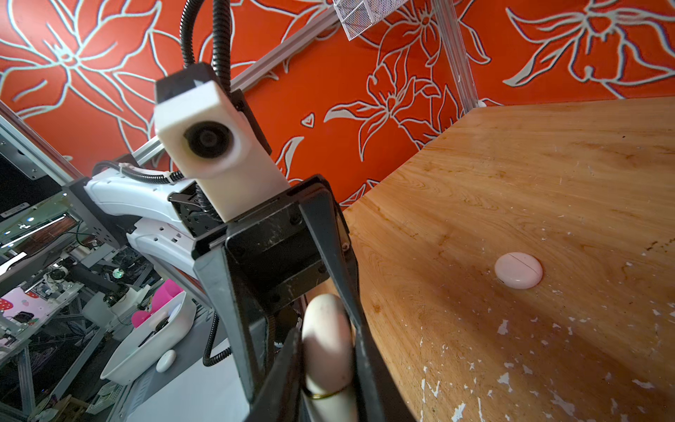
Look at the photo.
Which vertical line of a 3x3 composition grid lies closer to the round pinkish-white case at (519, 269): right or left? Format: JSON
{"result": "right"}
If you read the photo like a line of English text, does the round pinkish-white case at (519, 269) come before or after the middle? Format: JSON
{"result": "after"}
